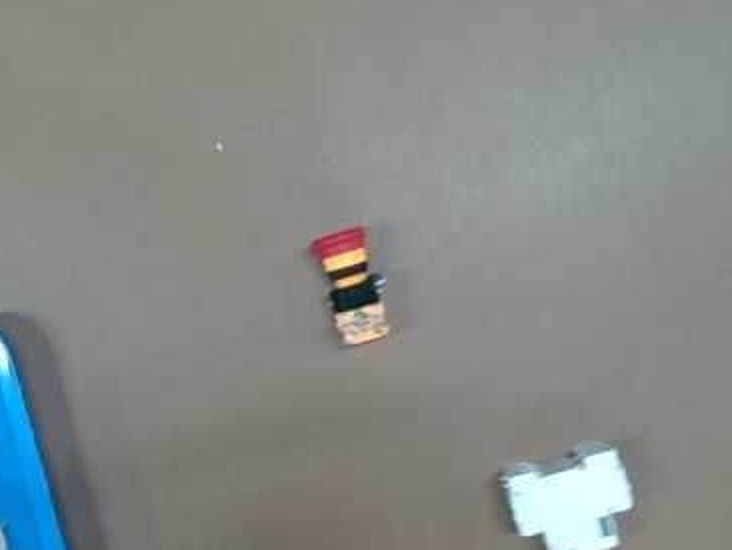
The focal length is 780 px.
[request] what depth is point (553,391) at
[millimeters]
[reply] 550 millimeters
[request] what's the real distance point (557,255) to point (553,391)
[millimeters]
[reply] 97 millimeters
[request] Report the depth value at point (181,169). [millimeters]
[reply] 563 millimeters
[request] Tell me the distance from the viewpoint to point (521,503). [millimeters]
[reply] 516 millimeters
